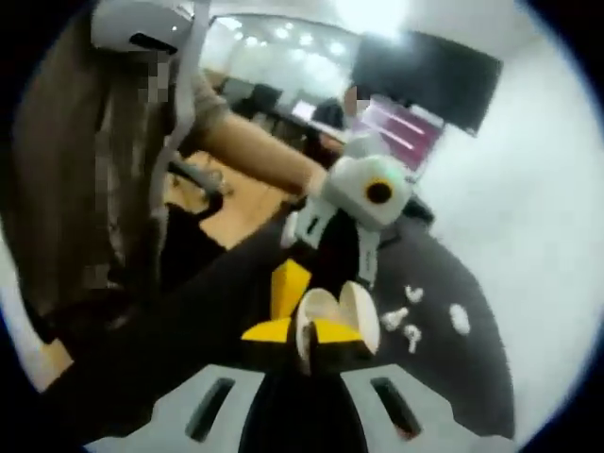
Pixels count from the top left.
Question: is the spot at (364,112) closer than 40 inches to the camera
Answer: yes

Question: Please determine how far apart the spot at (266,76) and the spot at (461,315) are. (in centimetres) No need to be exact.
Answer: ~334 centimetres

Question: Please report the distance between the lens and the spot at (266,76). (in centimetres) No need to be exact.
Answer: ~237 centimetres

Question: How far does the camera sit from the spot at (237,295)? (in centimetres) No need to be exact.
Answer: ~14 centimetres

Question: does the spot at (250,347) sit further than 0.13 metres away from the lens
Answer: no

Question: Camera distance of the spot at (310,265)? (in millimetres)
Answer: ~152 millimetres

